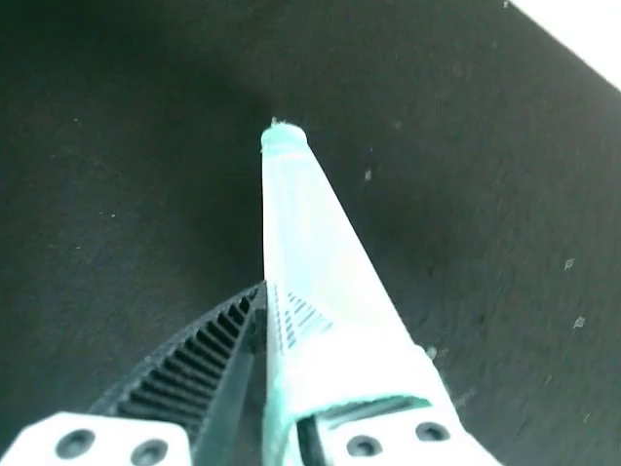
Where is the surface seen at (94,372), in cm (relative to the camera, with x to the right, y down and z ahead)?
(-12.8, 8.3, 26.2)

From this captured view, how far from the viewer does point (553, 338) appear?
1.098 ft

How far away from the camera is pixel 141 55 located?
270mm

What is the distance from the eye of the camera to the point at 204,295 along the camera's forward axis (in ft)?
0.913

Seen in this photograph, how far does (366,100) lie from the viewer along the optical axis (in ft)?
0.999

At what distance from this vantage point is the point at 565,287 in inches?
13.30

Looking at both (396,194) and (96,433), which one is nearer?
(96,433)

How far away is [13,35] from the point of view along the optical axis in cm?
25.3

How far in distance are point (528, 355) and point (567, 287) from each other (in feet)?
0.195

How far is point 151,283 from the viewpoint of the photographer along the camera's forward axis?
271 mm

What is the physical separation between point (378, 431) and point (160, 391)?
0.142 ft

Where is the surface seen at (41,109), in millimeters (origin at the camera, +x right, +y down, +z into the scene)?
(-158, -72, 257)

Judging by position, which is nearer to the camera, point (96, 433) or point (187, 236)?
point (96, 433)

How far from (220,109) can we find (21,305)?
0.165 m

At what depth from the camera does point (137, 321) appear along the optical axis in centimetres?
26.8

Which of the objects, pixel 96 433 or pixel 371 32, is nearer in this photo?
pixel 96 433

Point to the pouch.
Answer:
[310,273]

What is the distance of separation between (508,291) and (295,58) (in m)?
0.223
